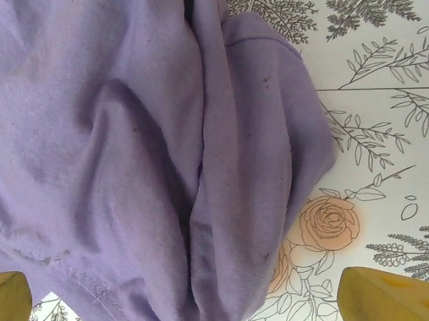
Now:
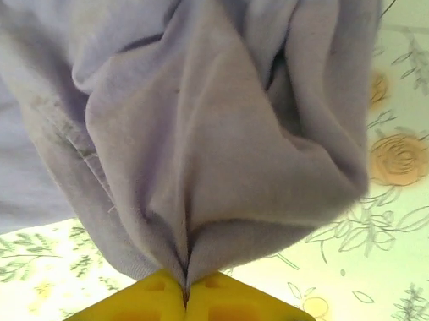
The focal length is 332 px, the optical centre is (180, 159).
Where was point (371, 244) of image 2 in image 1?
[316, 318]
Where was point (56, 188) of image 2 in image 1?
hidden
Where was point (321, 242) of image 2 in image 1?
[264, 319]
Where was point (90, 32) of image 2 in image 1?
[3, 139]
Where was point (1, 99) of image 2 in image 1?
out of view
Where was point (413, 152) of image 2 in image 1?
[340, 213]
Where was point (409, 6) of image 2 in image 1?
[311, 68]
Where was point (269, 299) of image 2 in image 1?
on the gripper
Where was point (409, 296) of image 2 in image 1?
out of view
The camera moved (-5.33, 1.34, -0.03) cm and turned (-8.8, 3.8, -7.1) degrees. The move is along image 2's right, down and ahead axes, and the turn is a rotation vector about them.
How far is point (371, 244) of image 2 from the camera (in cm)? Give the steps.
Same point in image 1: (316, 318)
Lens distortion: small
Corrected for the turn = (316, 318) rotated by (8.8, -3.8, 7.1) degrees = (268, 269)
Parallax in x = 268 - 371 = -103 px
Pixels from centre = 268 - 180 = 88 px
Depth = (focal length · move right - pixels from centre · move ahead) / parallax = (332 · (-5.33) - 88 · (-0.03)) / (-103) = (-1769.56 - (-2.64)) / (-103) = -1766.92 / (-103) = 17.2 cm
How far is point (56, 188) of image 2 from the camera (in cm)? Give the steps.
Same point in image 1: hidden, so can't triangulate
Depth ≈ 20.9 cm
